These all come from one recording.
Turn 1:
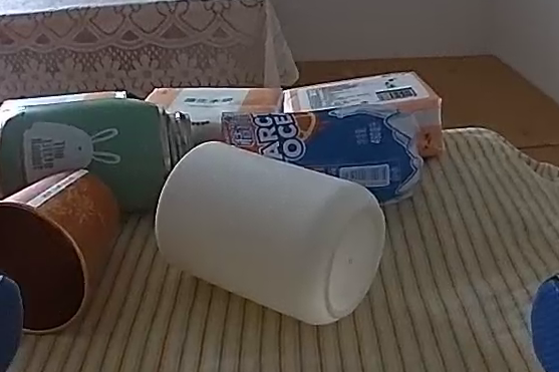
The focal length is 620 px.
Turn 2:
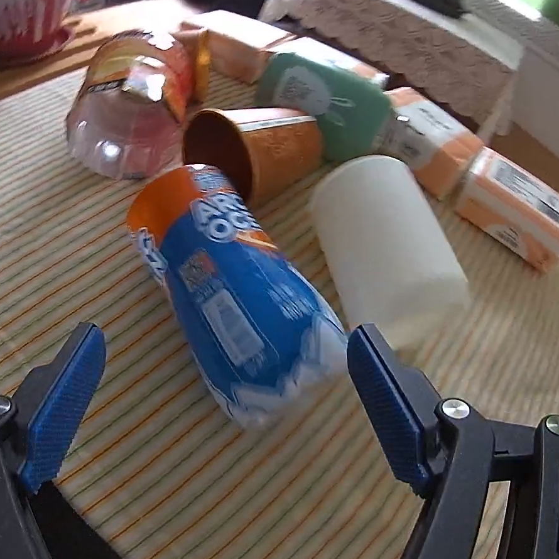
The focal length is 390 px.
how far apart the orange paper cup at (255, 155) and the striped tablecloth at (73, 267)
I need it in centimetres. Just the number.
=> 13.1
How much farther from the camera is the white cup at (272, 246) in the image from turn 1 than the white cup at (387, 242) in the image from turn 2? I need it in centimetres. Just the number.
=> 7.8
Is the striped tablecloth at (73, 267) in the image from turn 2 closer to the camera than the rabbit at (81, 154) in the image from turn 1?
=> Yes
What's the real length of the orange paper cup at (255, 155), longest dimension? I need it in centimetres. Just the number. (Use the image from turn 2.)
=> 10.1
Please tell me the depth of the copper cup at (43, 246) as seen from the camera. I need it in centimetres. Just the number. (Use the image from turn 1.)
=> 29.6
